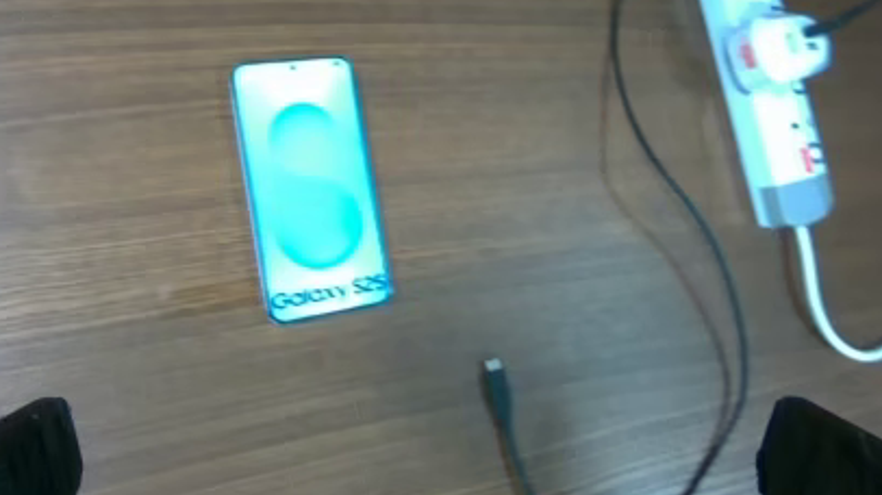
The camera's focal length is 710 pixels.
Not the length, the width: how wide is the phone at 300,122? About 7.0cm
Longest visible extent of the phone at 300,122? About 14.3cm
